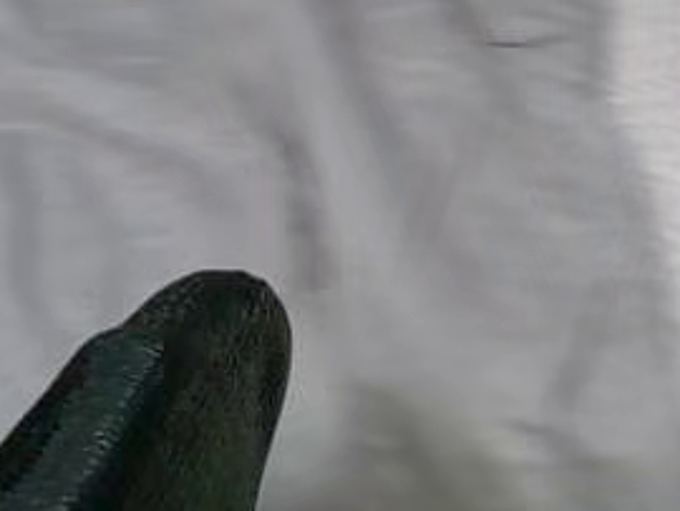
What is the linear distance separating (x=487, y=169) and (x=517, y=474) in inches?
7.64

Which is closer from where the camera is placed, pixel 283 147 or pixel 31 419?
pixel 31 419

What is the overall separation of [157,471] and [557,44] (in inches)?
29.87

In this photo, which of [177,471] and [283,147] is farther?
[283,147]

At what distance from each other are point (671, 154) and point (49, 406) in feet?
2.12

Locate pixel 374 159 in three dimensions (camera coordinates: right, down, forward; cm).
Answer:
(2.3, -6.0, 64.4)

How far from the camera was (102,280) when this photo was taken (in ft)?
2.12

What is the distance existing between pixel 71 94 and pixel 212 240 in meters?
0.28

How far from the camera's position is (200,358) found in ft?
0.28

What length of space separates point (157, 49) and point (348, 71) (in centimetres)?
19.5

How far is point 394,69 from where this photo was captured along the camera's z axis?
30.99 inches

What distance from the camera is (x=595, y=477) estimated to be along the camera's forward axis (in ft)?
1.66

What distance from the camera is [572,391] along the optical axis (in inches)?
20.58

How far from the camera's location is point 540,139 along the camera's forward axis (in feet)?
2.15

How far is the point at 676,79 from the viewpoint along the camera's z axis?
2.493 ft

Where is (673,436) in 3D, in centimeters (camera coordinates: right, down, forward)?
(17.0, 9.3, 50.2)

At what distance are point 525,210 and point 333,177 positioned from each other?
4.80 inches

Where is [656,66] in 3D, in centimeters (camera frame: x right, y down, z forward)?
(25.1, -15.1, 78.0)

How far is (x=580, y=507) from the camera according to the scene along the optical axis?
0.51 m

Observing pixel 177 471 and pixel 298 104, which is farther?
pixel 298 104

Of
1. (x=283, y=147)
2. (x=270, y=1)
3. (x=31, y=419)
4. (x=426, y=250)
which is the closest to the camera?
(x=31, y=419)

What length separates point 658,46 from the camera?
0.81 metres

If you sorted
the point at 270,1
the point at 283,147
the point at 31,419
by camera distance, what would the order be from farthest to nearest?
the point at 270,1, the point at 283,147, the point at 31,419
